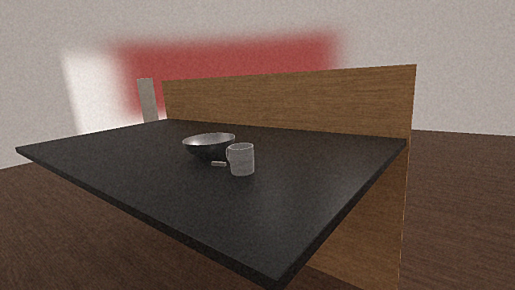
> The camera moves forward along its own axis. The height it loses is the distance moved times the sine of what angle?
15 deg
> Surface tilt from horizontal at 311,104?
90 deg
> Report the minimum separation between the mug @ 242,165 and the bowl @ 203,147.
68 millimeters
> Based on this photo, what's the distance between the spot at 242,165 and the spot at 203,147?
197 millimeters
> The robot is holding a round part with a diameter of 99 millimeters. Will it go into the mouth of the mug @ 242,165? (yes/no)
no
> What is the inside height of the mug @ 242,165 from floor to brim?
73 millimeters
